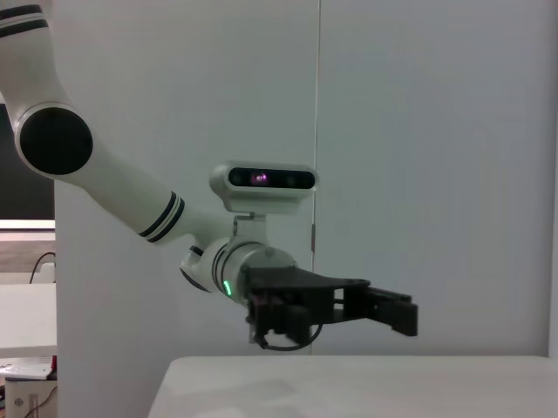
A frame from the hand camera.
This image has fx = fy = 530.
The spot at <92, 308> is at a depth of 77.9 cm.
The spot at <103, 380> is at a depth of 78.7 cm.
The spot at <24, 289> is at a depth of 110.9 cm.
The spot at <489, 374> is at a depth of 73.2 cm.
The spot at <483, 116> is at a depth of 80.9 cm.
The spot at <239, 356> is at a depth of 76.5 cm.
